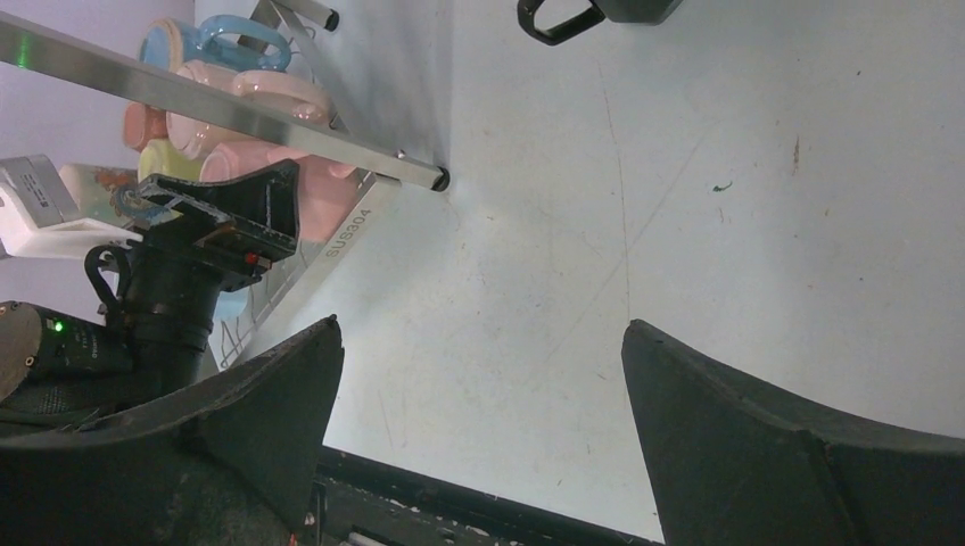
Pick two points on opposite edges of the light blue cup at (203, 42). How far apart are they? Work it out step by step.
True size: about 12.8 cm
Endpoints: (144, 41), (287, 44)
Apparent size = sqrt((287 - 144)^2 + (44 - 41)^2) = 143 px
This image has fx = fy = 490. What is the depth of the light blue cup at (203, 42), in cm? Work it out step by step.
Distance = focal length * true size / apparent size = 490 * 12.8 / 143 = 43.9 cm
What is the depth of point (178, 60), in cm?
43.4
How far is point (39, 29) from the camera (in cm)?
21.9
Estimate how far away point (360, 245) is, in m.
0.528
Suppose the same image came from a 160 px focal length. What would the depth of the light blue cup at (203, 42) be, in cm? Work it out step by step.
Distance = focal length * true size / apparent size = 160 * 12.8 / 143 = 14.3 cm
